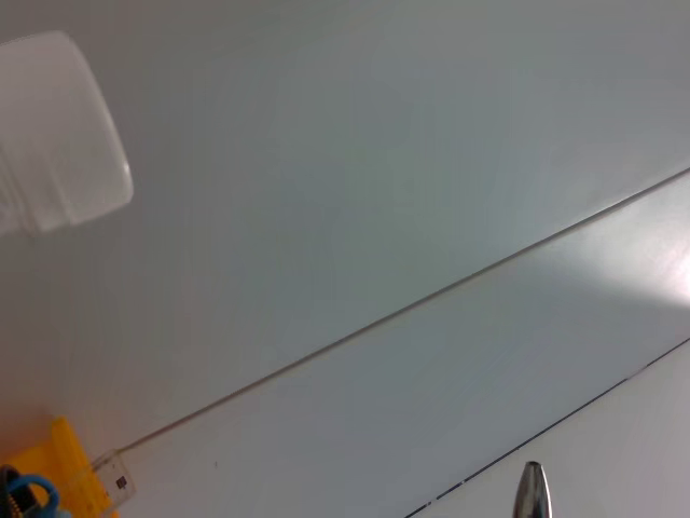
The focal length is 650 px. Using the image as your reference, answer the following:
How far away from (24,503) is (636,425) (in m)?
0.93

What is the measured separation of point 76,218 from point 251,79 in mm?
324

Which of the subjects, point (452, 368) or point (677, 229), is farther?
point (677, 229)

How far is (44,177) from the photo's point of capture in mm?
107

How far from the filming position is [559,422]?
1.02 metres

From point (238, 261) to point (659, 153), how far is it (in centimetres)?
51.1

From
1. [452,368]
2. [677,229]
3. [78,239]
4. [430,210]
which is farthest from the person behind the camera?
[677,229]

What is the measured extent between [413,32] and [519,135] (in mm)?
169

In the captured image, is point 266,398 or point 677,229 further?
point 677,229

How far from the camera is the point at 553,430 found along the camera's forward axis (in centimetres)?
101.3

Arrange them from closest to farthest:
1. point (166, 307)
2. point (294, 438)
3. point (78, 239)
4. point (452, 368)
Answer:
point (78, 239) → point (166, 307) → point (294, 438) → point (452, 368)

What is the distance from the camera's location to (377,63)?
1.516ft

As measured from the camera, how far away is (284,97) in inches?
17.23

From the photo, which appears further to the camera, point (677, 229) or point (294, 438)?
point (677, 229)

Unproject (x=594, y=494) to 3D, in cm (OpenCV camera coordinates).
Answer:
(36.0, 32.8, 93.3)

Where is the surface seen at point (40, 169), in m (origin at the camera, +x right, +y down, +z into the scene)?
(-0.048, -0.015, 0.106)

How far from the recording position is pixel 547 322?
81.5 cm

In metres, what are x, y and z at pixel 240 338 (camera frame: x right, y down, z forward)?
(-0.079, 0.062, 0.533)

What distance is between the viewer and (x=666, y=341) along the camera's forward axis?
108.4 centimetres

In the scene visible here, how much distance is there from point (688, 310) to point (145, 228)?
93.5cm

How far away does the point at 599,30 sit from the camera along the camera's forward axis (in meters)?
0.57

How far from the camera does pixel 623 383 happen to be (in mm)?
1076

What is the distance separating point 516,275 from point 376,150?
28.5cm
